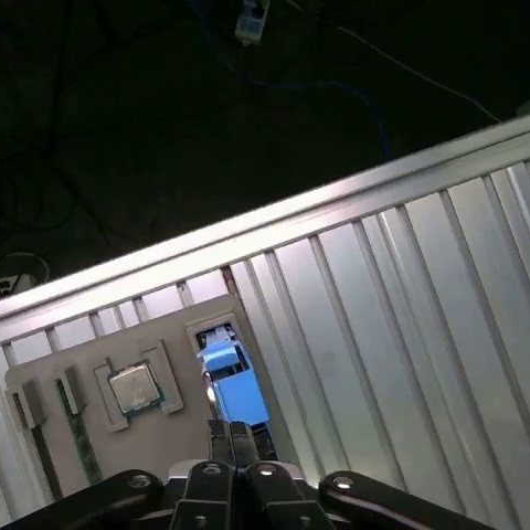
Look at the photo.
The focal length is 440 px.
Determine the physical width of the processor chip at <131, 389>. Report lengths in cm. 3.4 cm or so.
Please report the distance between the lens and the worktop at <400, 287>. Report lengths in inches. It's 14.7 in away.
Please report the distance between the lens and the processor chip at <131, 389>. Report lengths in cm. Its depth is about 35.2 cm.
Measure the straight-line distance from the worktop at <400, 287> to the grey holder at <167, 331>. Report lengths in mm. Estimated: 203 mm.
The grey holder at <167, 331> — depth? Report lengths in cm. The grey holder at <167, 331> sits about 36.6 cm away.
